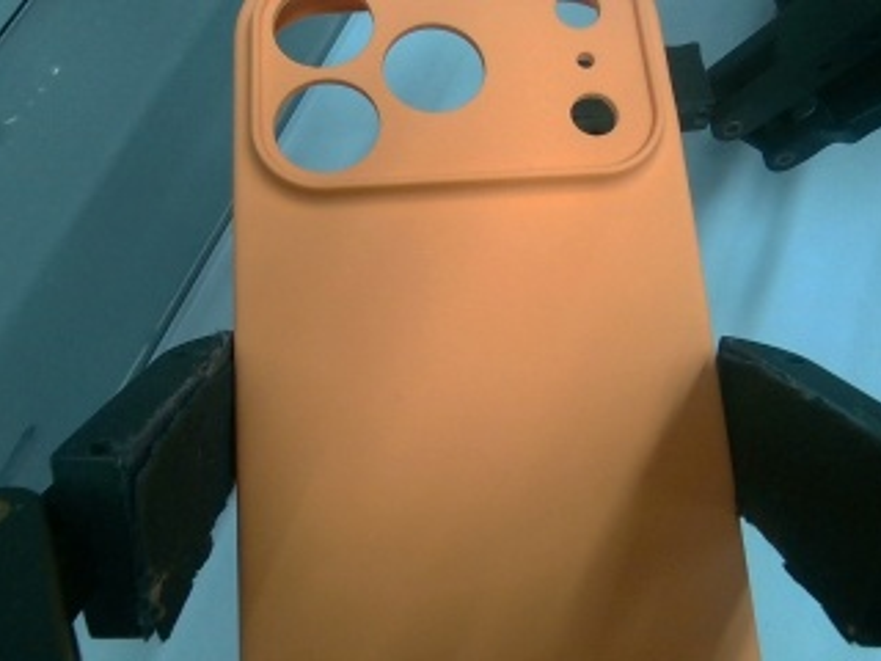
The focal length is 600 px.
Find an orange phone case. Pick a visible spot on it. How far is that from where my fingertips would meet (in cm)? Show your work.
Where the fingertips would meet: pixel (475, 370), depth ≈ 11.4 cm
Orange phone case: pixel (485, 469), depth ≈ 8.5 cm
Forward = object depth − fingertip depth = 8.5 − 11.4 = -2.9 cm
Right of the fingertips ≈ -0.1 cm
Down from the fingertips ≈ 1.2 cm
Distance = √(forward² + right² + down²) = √((-2.9)² + (-0.1)² + 1.2²) = 3.1 cm
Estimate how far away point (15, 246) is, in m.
0.178
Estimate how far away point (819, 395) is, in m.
0.074
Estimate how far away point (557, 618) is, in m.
0.082
